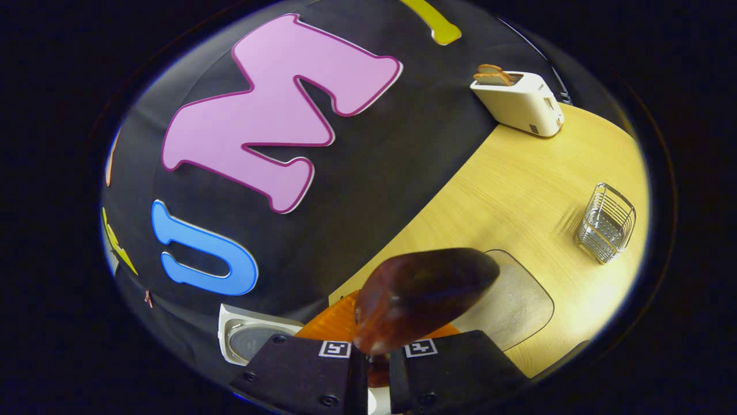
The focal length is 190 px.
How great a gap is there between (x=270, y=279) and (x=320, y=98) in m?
0.478

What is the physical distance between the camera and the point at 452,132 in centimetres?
37.3

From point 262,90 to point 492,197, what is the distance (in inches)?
19.77

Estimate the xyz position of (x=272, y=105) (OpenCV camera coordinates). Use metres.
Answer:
(-0.139, -0.172, 0.194)

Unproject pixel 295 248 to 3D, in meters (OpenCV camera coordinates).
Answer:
(-0.169, 0.091, 0.388)

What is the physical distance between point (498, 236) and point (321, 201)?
0.368 m

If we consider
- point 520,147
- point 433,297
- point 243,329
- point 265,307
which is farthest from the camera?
point 265,307

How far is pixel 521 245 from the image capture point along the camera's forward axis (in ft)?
0.856

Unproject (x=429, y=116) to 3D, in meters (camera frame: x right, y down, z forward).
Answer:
(0.124, -0.227, 0.323)

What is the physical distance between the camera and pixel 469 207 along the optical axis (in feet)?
1.342

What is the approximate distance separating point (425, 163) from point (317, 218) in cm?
27.6

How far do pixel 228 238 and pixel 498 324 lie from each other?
53.5 centimetres

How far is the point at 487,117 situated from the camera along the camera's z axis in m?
0.386

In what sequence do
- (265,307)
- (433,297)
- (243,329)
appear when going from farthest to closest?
(265,307) → (243,329) → (433,297)

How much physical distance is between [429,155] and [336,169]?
8.52 inches

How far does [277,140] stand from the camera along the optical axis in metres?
0.231

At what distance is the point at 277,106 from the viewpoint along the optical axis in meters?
0.199

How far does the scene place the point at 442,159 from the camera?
41.3 cm

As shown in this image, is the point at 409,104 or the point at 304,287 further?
the point at 304,287

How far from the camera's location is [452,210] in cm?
44.9

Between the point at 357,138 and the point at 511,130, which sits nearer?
the point at 357,138

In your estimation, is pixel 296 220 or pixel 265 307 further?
pixel 265 307

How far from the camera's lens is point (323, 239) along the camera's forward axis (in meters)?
0.413
